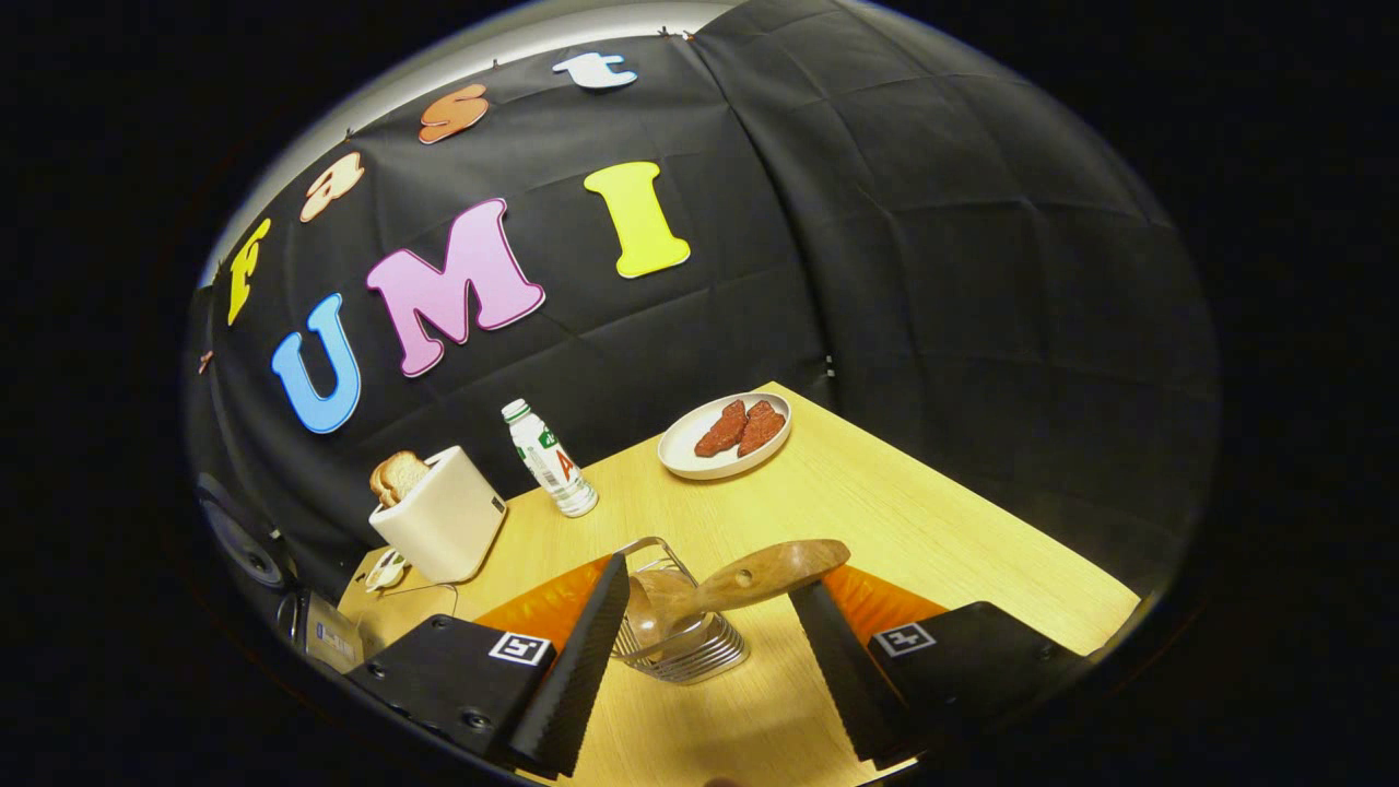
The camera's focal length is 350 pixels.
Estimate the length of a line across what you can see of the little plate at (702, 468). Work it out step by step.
True size ≈ 20.9 cm
Edge pixels: (663, 464), (790, 409)
Apparent size = sqrt((790 - 663)^2 + (464 - 409)^2) = 138 px
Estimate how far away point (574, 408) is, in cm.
72.3
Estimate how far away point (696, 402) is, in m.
0.82
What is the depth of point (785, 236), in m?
0.79
